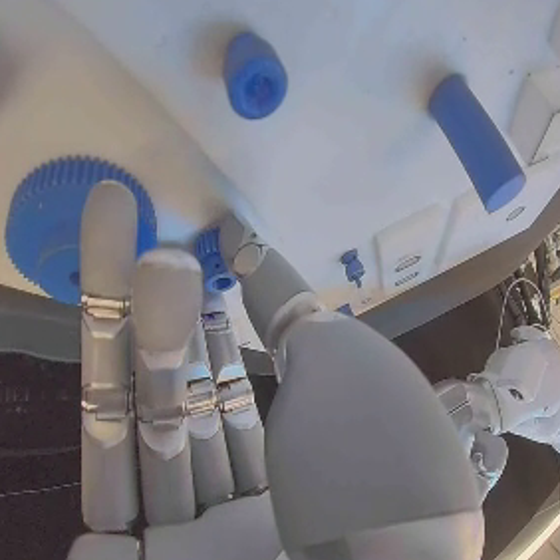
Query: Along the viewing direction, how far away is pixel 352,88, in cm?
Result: Roughly 7.5 centimetres from the viewpoint.
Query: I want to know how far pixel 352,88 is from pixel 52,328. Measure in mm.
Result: That's roughly 204 millimetres.
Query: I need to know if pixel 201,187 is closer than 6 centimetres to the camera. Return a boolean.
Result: false
